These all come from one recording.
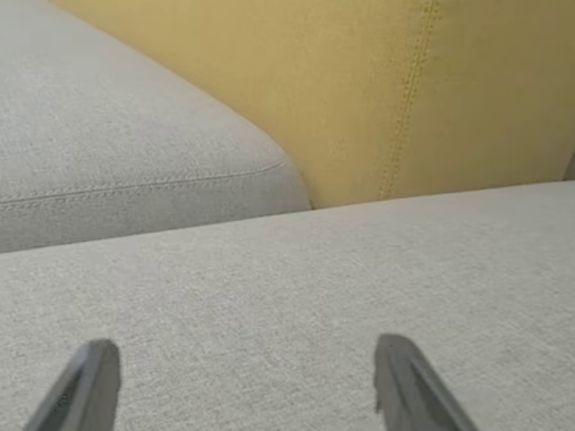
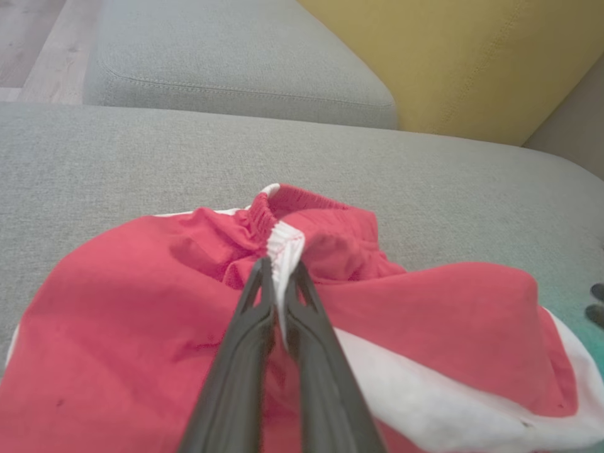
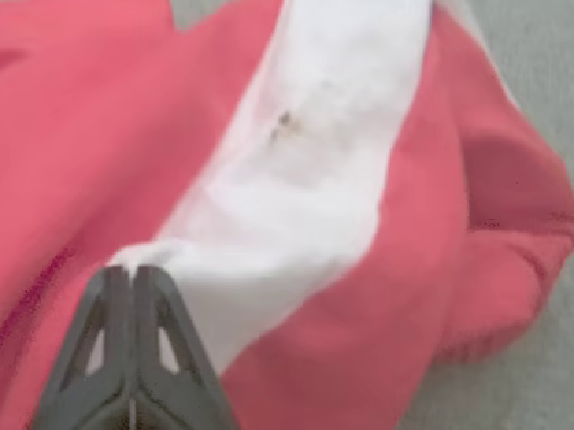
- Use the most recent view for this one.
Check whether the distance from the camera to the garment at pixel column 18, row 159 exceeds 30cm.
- No.
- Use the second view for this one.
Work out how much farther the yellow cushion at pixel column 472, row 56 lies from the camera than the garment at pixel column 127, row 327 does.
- About 42.9cm.
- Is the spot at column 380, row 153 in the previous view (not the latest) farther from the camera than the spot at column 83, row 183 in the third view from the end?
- No.
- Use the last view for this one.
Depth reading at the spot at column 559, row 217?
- About 16.5cm.
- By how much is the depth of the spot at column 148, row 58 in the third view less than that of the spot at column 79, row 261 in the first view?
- 19.4cm.
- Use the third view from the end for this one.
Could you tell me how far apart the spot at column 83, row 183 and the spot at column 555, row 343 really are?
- About 36.7cm.
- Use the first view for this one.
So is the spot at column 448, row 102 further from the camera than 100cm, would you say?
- No.
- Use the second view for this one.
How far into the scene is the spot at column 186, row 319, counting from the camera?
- About 13.4cm.
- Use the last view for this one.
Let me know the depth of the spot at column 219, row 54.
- About 13.8cm.
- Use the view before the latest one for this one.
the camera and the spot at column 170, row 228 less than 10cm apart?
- No.
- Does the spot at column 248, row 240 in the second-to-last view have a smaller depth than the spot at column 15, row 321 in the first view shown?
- Yes.
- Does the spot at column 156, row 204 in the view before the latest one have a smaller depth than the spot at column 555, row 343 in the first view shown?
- Yes.
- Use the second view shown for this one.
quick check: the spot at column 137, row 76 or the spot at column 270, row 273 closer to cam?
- The spot at column 270, row 273.
